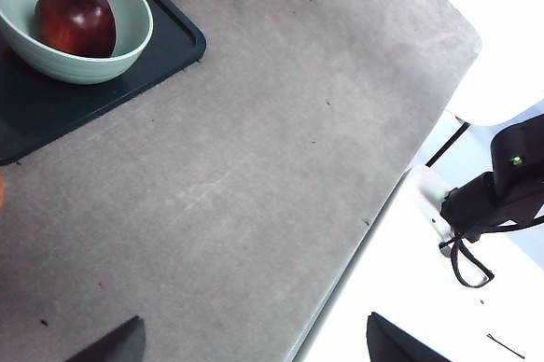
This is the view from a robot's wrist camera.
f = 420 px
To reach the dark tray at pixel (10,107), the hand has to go left.
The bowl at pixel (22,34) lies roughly 0.30 m from the fingertips.
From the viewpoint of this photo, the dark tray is 0.33 m away.
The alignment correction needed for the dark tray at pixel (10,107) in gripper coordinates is 0.19 m to the left and 0.04 m up.
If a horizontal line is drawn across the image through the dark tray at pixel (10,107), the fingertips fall below it.
